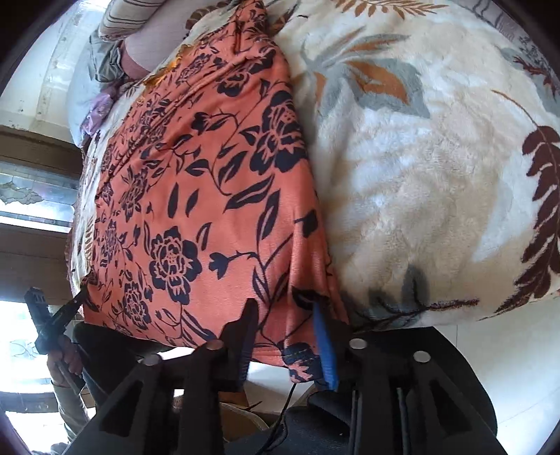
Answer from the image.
Q: what's the real distance the blanket @ x=437, y=157 to the point at x=199, y=179
Tell me briefly. If it isn't there, say "none".
A: About 17.2 cm.
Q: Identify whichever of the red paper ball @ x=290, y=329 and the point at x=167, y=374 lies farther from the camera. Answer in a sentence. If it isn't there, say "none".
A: none
